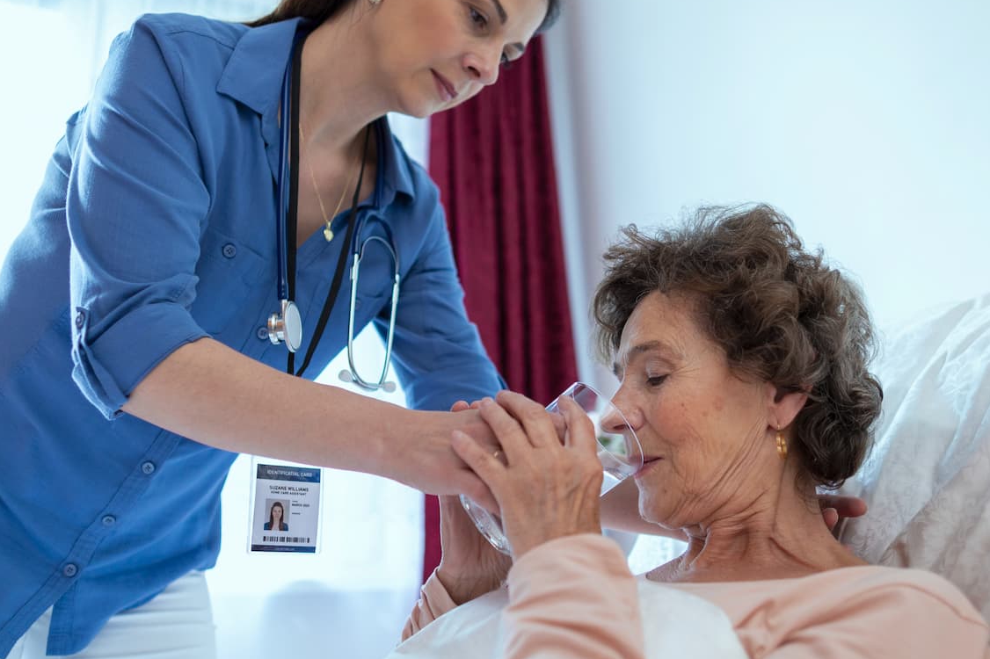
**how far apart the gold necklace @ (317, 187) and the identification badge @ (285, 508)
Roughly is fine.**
325 mm

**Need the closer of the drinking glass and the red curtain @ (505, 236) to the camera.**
the drinking glass

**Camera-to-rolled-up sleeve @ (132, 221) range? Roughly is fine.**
948 mm

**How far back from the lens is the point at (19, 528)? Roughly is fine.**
1082 mm

